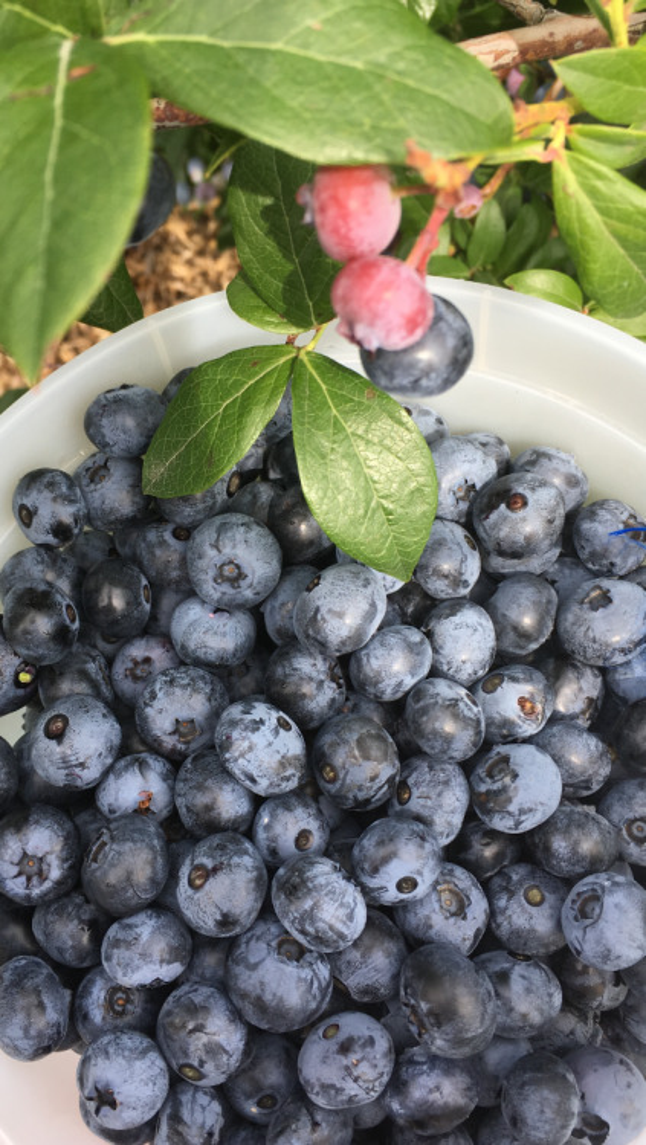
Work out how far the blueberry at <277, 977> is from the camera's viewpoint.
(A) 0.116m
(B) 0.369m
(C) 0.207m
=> (C)
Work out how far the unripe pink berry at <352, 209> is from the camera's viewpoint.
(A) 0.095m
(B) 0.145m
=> (B)
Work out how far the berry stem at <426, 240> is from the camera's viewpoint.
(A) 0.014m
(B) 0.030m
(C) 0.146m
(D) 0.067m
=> (C)
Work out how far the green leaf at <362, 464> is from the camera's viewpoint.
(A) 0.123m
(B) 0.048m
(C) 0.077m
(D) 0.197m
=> (D)
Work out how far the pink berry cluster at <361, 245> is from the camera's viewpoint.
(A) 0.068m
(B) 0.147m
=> (B)
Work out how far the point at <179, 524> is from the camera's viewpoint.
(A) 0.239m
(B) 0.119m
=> (A)
